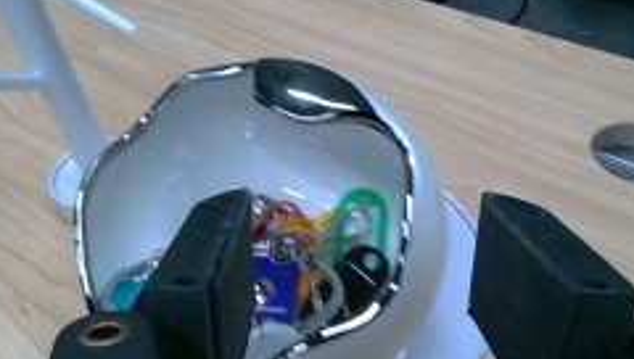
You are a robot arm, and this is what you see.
The depth of the point at <400, 310> is 17.3cm.
The camera sees the point at <93, 120> at a depth of 30.2cm.
Seen from the camera, of the point at <582, 299> and the point at <64, 302> the further one is the point at <64, 302>.
The point at <463, 341> lies at roughly 23.5cm from the camera.
The 3D distance between the point at <64, 302> and the point at <27, 194> comes to 9.0cm.
Of the two, the point at <27, 194> and the point at <521, 265>, the farther is the point at <27, 194>.
The distance from the point at <400, 310> to the point at <93, 120> is 20.4cm.
Going straight from the point at <463, 341> to the point at <521, 265> covers 16.2cm.
